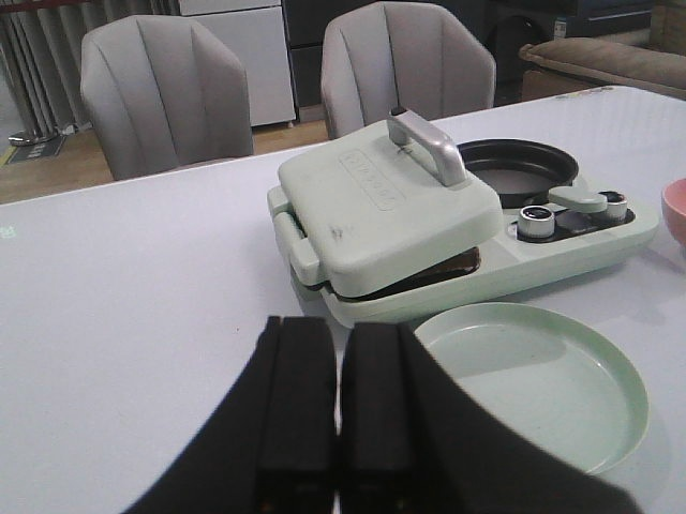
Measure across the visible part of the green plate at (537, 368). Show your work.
True size ~ 17.4 cm
Edges: (452, 310), (641, 439)
Size in pixels = sqrt((641 - 452)**2 + (439 - 310)**2) = 229 px
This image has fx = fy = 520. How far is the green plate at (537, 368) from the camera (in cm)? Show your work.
Distance = focal length * true size / size in pixels = 520 * 17.4 / 229 = 39.5 cm
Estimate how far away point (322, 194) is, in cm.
53.6
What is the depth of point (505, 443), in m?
0.072
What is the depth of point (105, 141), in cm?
153.9
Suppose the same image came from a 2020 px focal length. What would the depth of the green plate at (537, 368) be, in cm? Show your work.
Distance = focal length * true size / size in pixels = 2020 * 17.4 / 229 = 153.5 cm
